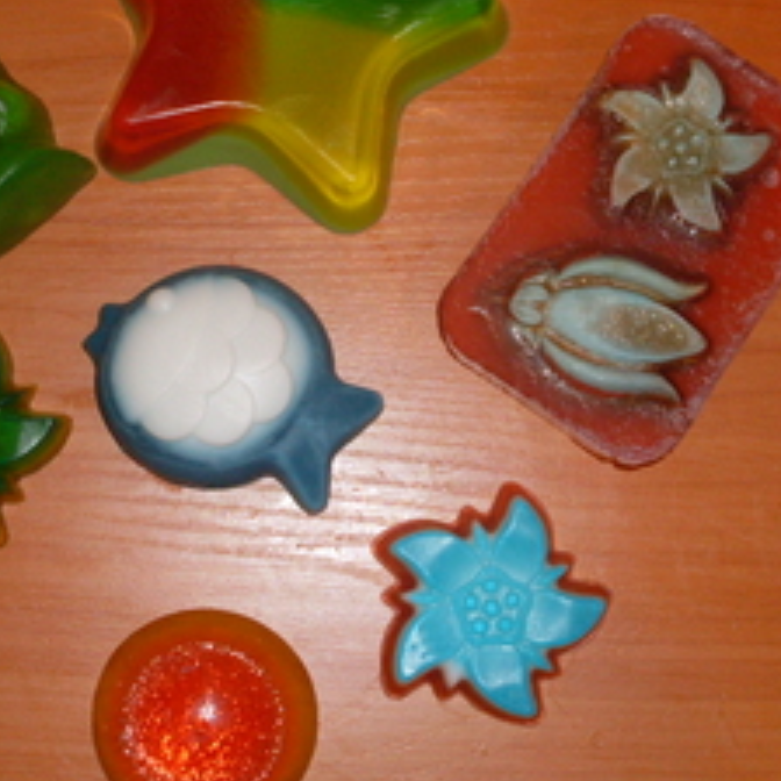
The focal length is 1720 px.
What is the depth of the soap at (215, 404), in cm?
39.7
